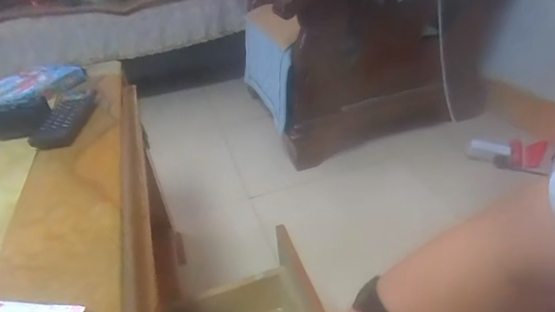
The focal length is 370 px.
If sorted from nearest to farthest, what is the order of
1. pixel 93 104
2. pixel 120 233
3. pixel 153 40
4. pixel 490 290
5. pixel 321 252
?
pixel 490 290 → pixel 120 233 → pixel 93 104 → pixel 321 252 → pixel 153 40

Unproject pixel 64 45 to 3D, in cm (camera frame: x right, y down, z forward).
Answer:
(-76.1, -39.4, 134.7)

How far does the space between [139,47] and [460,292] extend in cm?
137.2

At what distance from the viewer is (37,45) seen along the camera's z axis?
1.33 metres

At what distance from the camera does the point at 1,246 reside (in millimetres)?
325

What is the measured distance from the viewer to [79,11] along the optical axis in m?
1.35

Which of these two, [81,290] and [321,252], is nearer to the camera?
[81,290]

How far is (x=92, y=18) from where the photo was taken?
4.418 ft

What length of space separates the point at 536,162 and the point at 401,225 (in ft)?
1.84

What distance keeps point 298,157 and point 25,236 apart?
94.4 cm

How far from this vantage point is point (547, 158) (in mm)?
1250

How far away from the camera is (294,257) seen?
515 mm

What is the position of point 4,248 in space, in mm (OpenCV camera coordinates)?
(-234, 80, 323)

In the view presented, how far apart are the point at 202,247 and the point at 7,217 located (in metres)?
0.68

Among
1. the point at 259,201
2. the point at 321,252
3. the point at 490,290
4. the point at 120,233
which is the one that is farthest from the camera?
the point at 321,252

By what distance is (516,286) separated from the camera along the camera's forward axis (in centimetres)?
26.8

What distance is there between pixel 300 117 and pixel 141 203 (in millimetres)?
746

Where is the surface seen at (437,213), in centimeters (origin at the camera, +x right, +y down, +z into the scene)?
(56.9, 20.2, 130.4)

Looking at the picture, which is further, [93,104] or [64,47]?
[64,47]

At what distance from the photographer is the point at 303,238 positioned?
122.6 centimetres

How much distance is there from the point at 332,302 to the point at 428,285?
108.7cm

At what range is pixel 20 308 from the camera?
25.9cm
